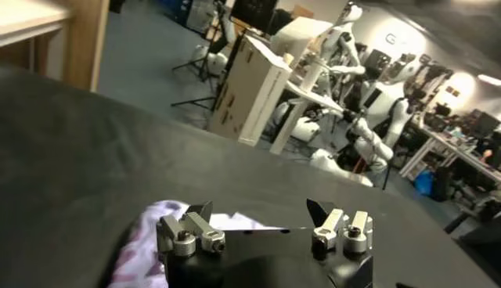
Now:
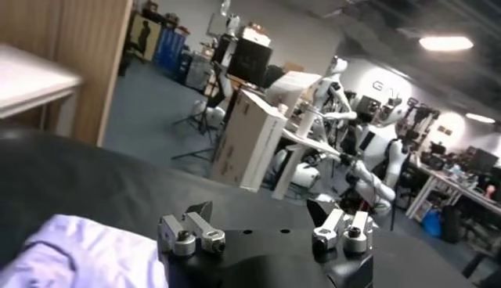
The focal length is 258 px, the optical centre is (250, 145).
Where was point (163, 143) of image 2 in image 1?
[163, 89]
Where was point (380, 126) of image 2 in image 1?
[388, 83]
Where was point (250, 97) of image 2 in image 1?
[254, 44]
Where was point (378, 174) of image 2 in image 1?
[379, 133]
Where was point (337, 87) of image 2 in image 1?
[348, 38]
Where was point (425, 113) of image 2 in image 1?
[437, 72]
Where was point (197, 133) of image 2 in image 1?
[198, 80]
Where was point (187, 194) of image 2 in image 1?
[184, 146]
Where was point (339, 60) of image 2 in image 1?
[353, 7]
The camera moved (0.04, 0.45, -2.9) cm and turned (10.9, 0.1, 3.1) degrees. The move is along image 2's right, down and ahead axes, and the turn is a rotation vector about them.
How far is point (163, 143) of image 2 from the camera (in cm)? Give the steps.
In image 1: (163, 89)
Lens distortion: small
With the camera's turn undone = (163, 89) rotated by (-10.9, -0.1, -3.1) degrees = (163, 144)
Parallax in y = 144 - 143 = 1 px, too small to triangulate
Depth ≈ 265.9 cm
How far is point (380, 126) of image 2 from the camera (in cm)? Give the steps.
In image 1: (388, 83)
Lens distortion: small
With the camera's turn undone = (388, 83) rotated by (-10.9, -0.1, -3.1) degrees = (381, 126)
Parallax in x = 381 - 380 = 1 px, too small to triangulate
Depth ≈ 198.1 cm
